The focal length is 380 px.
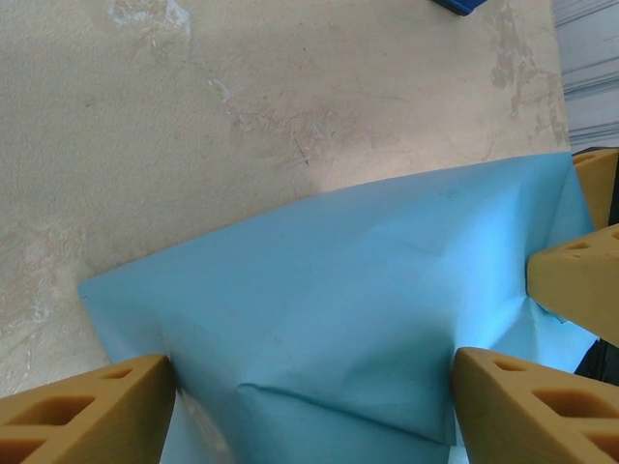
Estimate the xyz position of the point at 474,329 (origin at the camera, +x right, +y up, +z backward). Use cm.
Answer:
(4.5, -2.7, -10.1)

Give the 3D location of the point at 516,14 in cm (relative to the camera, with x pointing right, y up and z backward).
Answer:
(25.9, 26.4, -45.6)

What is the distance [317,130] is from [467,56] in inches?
9.00

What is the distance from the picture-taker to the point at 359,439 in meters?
0.079

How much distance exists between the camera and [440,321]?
3.66 inches

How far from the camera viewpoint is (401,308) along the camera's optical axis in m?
0.089

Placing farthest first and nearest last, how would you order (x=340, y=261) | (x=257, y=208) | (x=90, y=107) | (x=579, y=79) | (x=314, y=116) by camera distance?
(x=579, y=79)
(x=314, y=116)
(x=257, y=208)
(x=90, y=107)
(x=340, y=261)

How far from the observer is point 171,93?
7.80 inches

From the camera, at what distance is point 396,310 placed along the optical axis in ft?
0.291

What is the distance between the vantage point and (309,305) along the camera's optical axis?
0.084 m

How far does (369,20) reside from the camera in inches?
11.56

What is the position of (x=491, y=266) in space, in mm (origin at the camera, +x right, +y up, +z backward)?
(54, -11, -108)

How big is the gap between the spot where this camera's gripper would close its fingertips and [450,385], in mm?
36

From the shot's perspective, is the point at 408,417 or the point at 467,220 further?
the point at 467,220

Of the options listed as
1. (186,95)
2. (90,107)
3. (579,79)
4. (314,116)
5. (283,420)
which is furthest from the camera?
(579,79)

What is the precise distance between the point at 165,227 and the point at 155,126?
5.3cm

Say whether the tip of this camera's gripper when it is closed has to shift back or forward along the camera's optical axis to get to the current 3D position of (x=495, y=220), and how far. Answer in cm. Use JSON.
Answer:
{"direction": "forward", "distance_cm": 1.8}

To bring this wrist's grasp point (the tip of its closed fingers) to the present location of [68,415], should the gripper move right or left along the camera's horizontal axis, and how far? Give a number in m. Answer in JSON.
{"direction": "left", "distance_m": 0.047}

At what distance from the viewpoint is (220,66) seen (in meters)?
0.215

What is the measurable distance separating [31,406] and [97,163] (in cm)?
13.5

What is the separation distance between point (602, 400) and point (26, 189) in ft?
0.661

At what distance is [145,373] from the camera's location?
80 mm

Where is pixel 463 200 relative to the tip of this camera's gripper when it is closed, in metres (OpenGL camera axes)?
(0.047, 0.043, -0.020)

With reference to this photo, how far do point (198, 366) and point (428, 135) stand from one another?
0.314 meters

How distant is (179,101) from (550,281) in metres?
0.187

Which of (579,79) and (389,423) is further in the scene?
(579,79)
